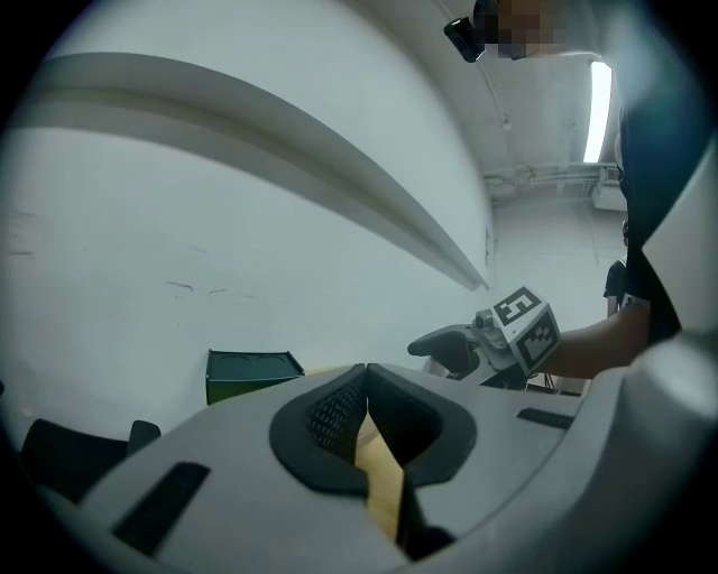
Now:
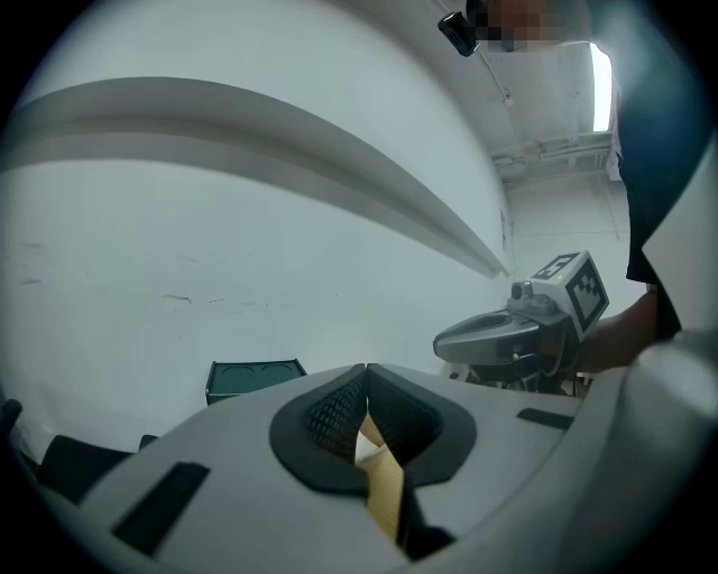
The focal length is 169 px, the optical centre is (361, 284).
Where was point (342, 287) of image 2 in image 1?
[335, 288]
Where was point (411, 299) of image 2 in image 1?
[395, 304]
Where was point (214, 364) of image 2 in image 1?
[211, 352]
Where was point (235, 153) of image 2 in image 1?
[248, 150]
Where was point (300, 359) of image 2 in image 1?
[291, 352]
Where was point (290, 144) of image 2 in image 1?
[300, 149]
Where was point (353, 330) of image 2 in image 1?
[342, 328]
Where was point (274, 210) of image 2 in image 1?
[280, 210]
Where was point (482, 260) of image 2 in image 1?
[464, 273]
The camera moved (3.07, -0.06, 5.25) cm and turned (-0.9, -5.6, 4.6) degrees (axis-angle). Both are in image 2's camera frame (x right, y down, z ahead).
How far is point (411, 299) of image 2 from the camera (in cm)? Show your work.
Match in image 1: (395, 304)
Lens distortion: small
Corrected for the turn = (395, 304) rotated by (0.9, 5.6, -4.6) degrees = (414, 298)
Shift in x = 414 - 411 = 3 px, too small to triangulate
Depth by eye ≈ 80.8 cm
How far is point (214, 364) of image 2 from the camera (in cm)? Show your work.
Match in image 1: (211, 352)
Lens distortion: too large to triangulate
Depth by eye ≈ 33.7 cm
